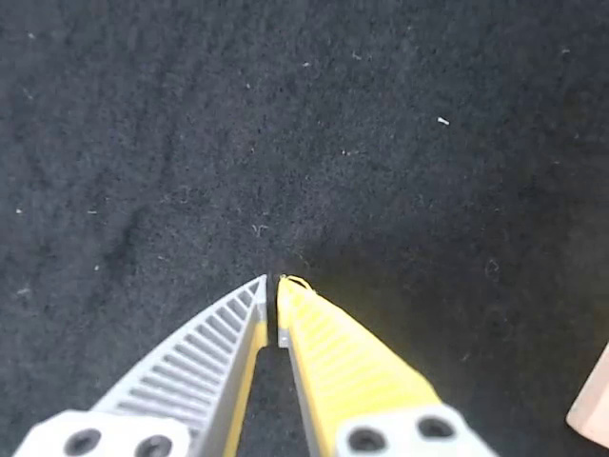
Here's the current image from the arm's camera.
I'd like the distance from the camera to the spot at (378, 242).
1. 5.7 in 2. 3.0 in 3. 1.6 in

1

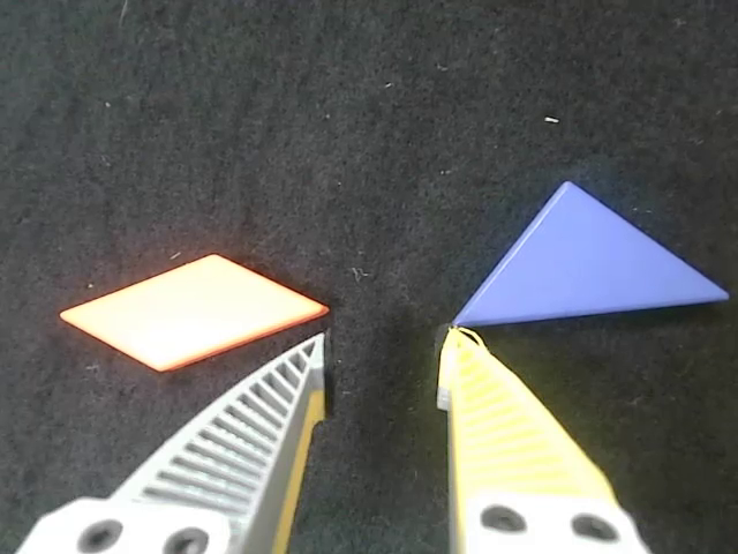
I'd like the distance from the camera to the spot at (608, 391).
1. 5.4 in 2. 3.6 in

1

